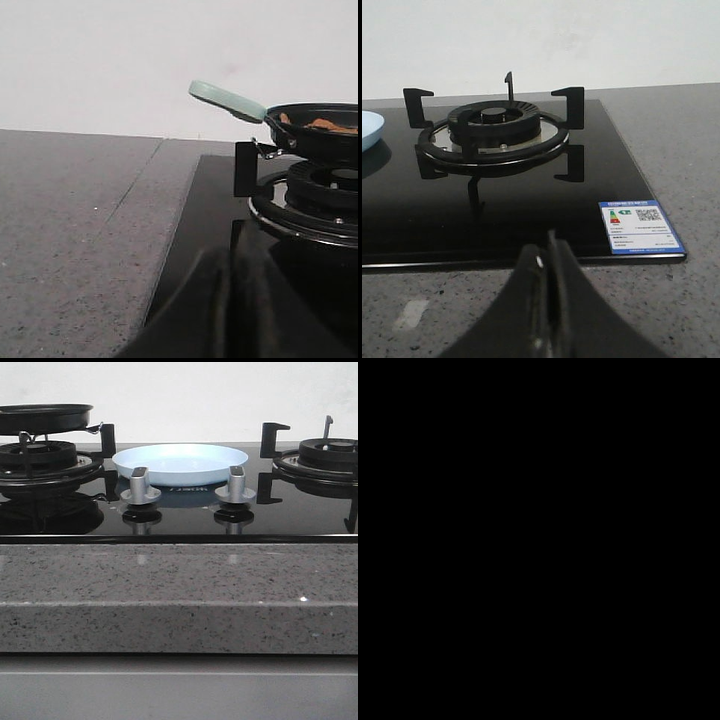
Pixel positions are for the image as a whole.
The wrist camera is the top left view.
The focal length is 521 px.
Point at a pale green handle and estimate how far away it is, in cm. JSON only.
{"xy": [227, 101], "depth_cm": 37.9}
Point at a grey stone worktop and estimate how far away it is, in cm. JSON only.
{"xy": [16, 245], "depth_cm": 39.0}
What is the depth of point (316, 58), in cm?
70.9
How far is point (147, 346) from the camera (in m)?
0.075
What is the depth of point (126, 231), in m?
0.423
